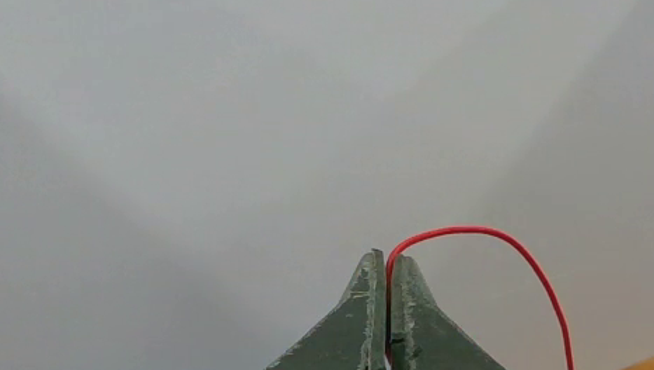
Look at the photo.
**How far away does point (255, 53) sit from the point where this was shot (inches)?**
From the lens, point (255, 53) is about 22.9in away.

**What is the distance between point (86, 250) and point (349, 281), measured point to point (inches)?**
In the real scene, point (86, 250) and point (349, 281) are separated by 11.2in, point to point.

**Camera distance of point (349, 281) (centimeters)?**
The range from the camera to point (349, 281) is 71.9cm.

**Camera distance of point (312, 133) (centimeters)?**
Point (312, 133) has a depth from the camera of 63.1cm.

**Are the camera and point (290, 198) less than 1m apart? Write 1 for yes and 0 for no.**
1

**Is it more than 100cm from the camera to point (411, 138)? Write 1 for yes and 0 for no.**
0

